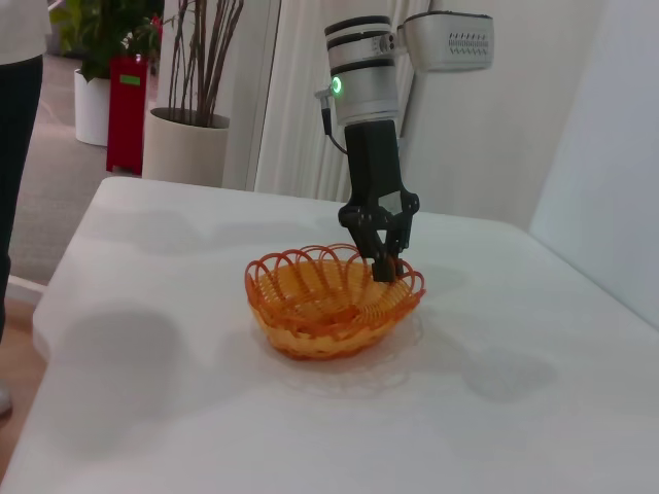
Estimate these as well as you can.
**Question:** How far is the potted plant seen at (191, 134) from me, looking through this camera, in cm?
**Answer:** About 246.6cm.

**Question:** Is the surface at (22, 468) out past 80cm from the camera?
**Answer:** No.

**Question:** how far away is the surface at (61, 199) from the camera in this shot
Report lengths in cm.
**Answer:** About 283.0cm.

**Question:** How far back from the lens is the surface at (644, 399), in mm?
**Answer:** About 528mm.

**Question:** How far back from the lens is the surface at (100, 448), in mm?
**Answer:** About 359mm.

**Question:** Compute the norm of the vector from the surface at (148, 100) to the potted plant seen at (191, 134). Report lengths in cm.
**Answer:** About 99.4cm.

